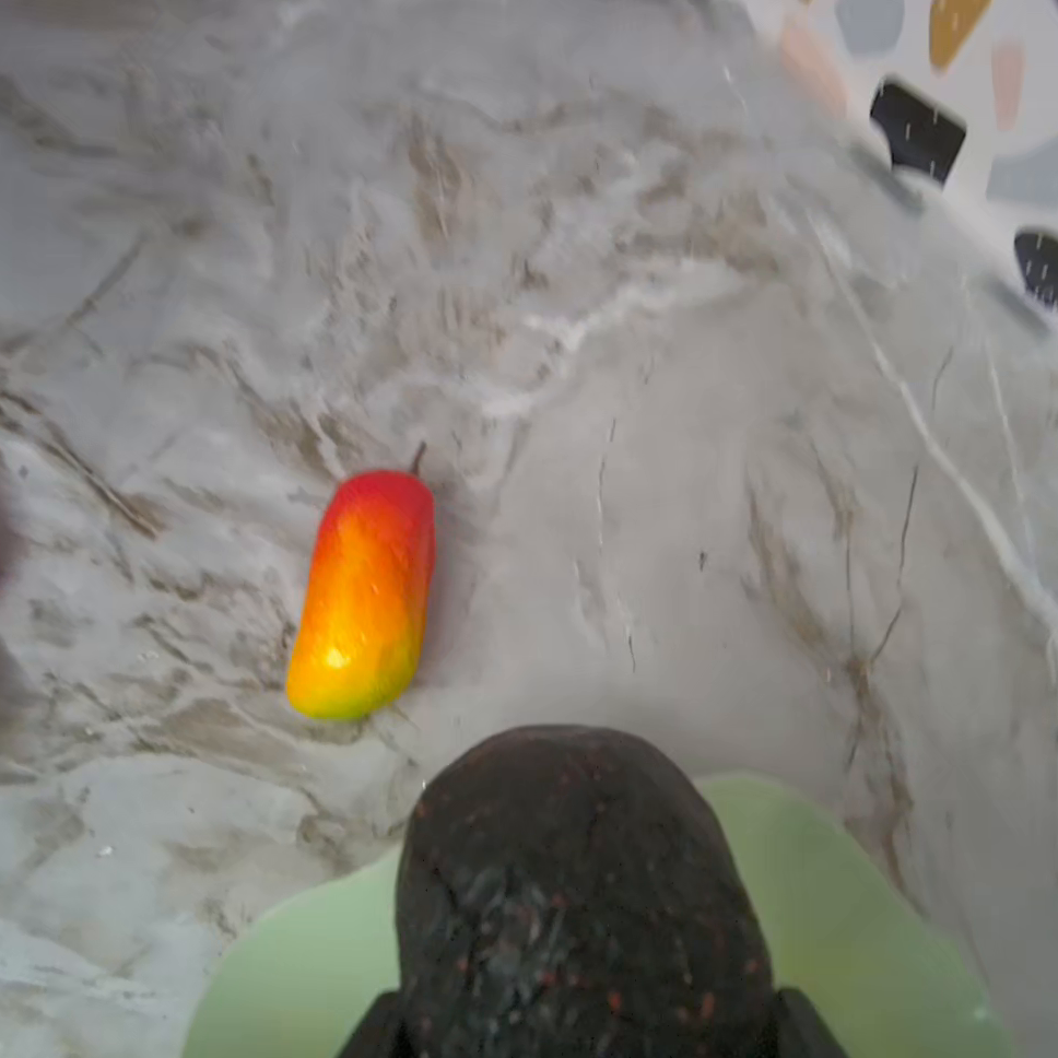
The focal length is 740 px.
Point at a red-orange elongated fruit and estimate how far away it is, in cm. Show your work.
Position in the image: (369, 573)
Edges: (342, 718), (394, 471)
Apparent size = √((394 − 342)² + (718 − 471)²) = 252 px
Actual size ≈ 7.8 cm
Depth = focal length × actual size ÷ apparent size = 740 × 7.8 ÷ 252 = 22.9 cm
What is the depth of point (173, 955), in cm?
22.2
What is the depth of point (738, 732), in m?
0.275
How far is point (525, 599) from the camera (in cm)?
27.7
